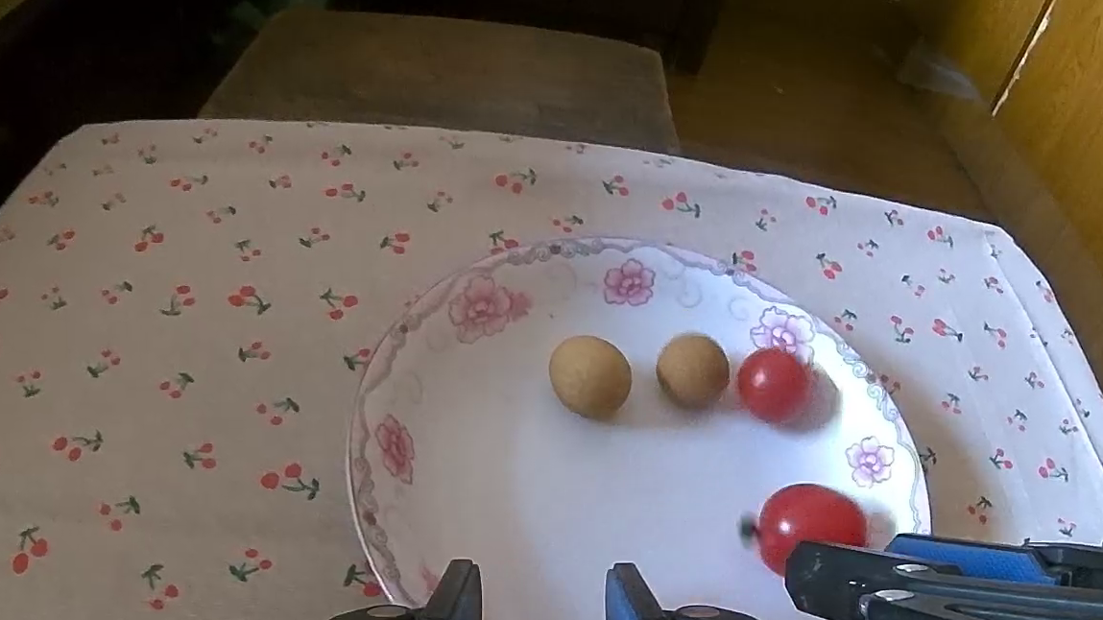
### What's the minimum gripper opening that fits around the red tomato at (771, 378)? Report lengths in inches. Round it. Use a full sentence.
The span of the red tomato at (771, 378) from edge to edge is 1in.

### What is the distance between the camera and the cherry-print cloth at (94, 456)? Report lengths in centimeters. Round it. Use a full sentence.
The estimated depth of the cherry-print cloth at (94, 456) from the camera is 21cm.

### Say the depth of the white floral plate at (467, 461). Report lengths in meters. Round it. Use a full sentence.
The estimated depth of the white floral plate at (467, 461) from the camera is 0.23m.

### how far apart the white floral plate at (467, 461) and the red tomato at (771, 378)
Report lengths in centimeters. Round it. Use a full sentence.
The 3D distance between the white floral plate at (467, 461) and the red tomato at (771, 378) comes to 11cm.

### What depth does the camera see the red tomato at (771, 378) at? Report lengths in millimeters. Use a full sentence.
Looking through the camera, the red tomato at (771, 378) is about 240mm away.

